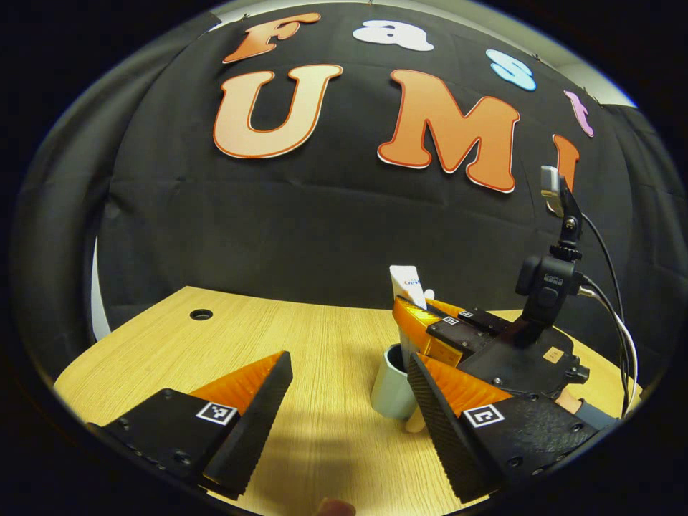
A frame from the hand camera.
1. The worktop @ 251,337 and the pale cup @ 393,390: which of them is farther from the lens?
The worktop.
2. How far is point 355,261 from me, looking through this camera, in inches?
21.3 in.
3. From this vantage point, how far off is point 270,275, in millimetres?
554 mm.
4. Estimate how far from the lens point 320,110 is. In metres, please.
0.414 m.
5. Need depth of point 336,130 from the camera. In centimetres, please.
43.2 cm.
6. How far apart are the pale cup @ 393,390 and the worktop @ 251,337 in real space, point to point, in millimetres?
291 mm.
